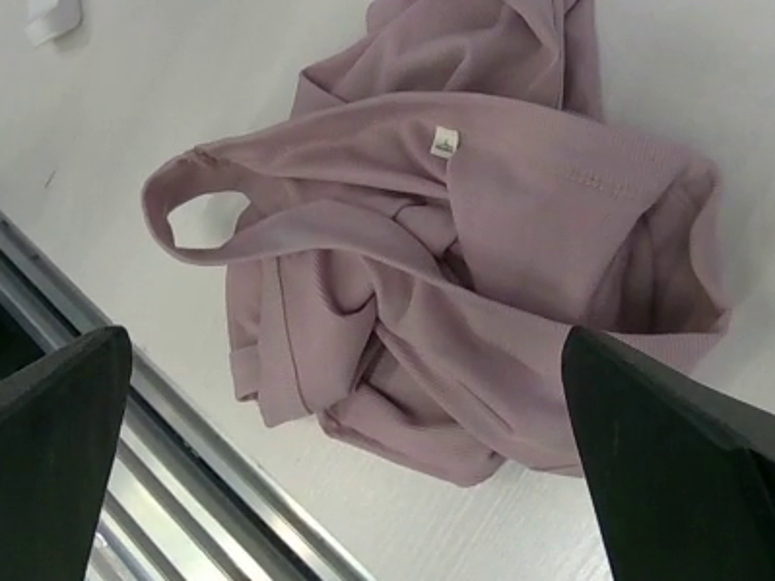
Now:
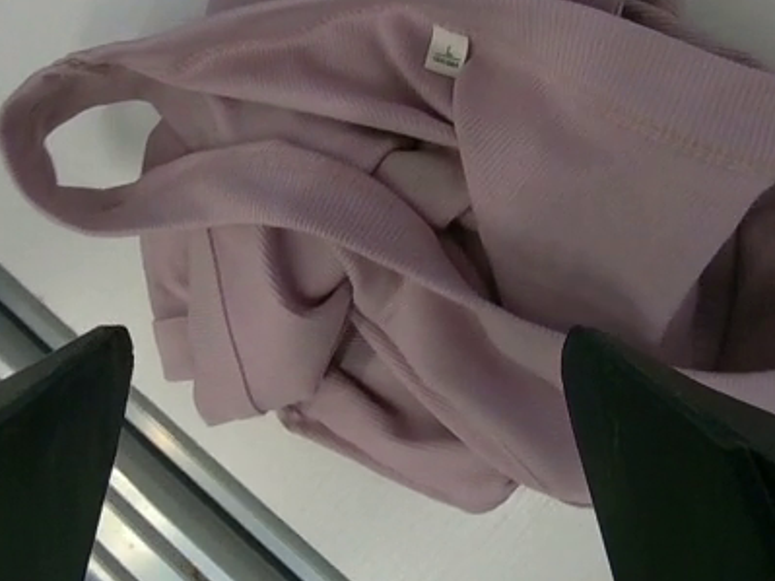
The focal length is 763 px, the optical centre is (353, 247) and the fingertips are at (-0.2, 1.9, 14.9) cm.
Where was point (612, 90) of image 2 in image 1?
[547, 152]
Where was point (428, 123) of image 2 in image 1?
[430, 185]
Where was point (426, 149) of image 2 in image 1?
[429, 204]
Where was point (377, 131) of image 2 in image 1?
[397, 192]
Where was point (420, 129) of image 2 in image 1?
[425, 189]
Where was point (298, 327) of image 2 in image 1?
[338, 328]
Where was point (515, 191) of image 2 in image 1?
[486, 223]
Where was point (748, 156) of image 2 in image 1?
[634, 189]
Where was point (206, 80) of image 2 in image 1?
[284, 169]
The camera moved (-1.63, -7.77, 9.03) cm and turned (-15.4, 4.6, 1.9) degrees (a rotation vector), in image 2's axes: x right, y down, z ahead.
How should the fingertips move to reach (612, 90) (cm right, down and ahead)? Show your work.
Same point in image 1: (547, 152)
Lens distortion: small
Corrected for the turn = (547, 152) rotated by (15.4, -4.6, -1.9) degrees = (488, -71)
Shift in y = -71 − 90 = -161 px
Pixels from centre = -71 − 247 = -318 px
Depth = (focal length × move down − pixels from centre × move ahead) / shift = (763 × (-7.77) − (-318) × 9.03) / (-161) = (-5928.51 − (-2871.54)) / (-161) = -3056.97 / (-161) = 19.0 cm
Right of the camera = (x − centre x) × depth / focal length = (612 − 353) × 19.0 / 763 = 6.4 cm
Down from the camera = (y − centre y) × depth / focal length = (90 − 247) × 19.0 / 763 = -3.9 cm
Offset = (right, down, depth) − fingertips = (6.4, -3.9, 19.0) − (-0.2, 1.9, 14.9) = (6.6, -5.8, 4.1) cm
Would closing now pinch that exact spot? no
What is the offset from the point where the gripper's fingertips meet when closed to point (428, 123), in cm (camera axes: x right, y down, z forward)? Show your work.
Same point in image 1: (430, 185)
Lens distortion: small
Corrected for the turn = (430, 185) rotated by (15.4, -4.6, -1.9) degrees = (365, -32)
Shift in y = -32 − 123 = -155 px
Pixels from centre = -32 − 247 = -279 px
Depth = (focal length × move down − pixels from centre × move ahead) / shift = (763 × (-7.77) − (-279) × 9.03) / (-155) = (-5928.51 − (-2519.37)) / (-155) = -3409.14 / (-155) = 22.0 cm
Right of the camera = (x − centre x) × depth / focal length = (428 − 353) × 22.0 / 763 = 2.2 cm
Down from the camera = (y − centre y) × depth / focal length = (123 − 247) × 22.0 / 763 = -3.6 cm
Offset = (right, down, depth) − fingertips = (2.2, -3.6, 22.0) − (-0.2, 1.9, 14.9) = (2.4, -5.5, 7.1) cm
Would closing now pinch that exact spot? no
